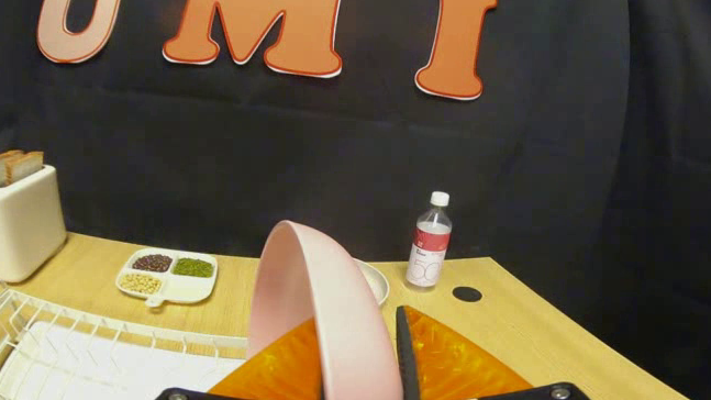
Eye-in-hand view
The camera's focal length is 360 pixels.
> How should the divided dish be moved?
Keep it level and move it slowly so the contents of its compartments don't spill or mix.
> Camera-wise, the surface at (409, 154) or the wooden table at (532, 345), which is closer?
wooden table at (532, 345)
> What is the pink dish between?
The gripper's orange fingers
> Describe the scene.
A gripper with orange fingers holds a pink dish over a pale wooden table. On the table are a white rack, a divided dish of small beans or grains, and a bottle with a white cap, with a white container holding bread slices at the left. A black cloth with large orange letters hangs behind.
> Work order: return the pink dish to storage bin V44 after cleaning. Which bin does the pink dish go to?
Bin V44
